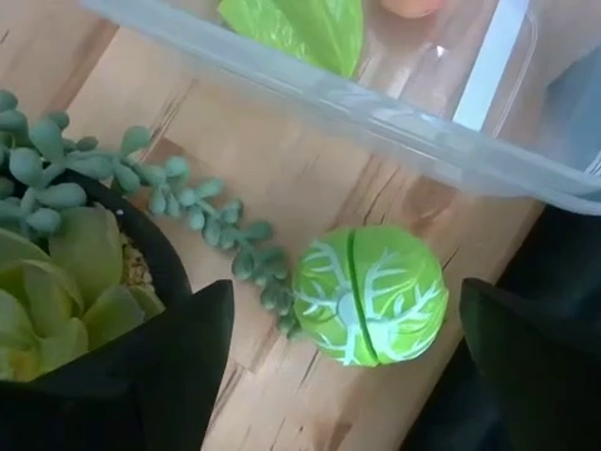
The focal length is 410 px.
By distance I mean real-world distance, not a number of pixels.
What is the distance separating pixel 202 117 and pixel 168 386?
130mm

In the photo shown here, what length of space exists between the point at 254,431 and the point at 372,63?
159 mm

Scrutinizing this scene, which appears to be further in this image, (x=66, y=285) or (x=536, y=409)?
(x=66, y=285)

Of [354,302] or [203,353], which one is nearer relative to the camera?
[203,353]

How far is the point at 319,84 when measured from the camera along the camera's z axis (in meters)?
0.084

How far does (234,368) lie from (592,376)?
13.3 centimetres

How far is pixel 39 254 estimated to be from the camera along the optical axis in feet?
0.338

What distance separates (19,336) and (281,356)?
9.5cm

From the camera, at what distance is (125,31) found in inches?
7.06

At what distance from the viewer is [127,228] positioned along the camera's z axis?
118 mm

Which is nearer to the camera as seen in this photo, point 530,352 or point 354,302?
point 530,352

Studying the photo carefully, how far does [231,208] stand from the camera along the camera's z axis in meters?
0.164

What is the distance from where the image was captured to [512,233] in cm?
16.0

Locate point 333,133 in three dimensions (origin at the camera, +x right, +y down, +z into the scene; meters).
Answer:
(0.014, -0.039, 0.170)

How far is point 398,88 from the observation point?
16.8 centimetres

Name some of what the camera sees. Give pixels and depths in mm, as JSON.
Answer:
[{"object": "small succulent", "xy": [18, 238], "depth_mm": 102}]

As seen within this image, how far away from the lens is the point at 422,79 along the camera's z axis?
167 millimetres

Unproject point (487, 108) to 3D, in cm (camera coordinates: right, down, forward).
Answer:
(7.7, -4.8, 16.4)
